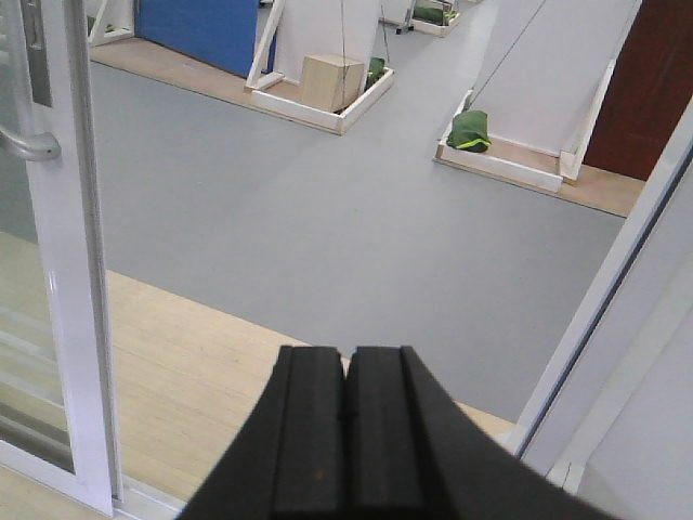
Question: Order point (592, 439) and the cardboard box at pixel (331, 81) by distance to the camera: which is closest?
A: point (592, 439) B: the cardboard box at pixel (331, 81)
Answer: A

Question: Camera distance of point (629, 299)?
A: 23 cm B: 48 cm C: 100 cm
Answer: B

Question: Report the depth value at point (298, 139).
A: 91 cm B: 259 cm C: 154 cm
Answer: B

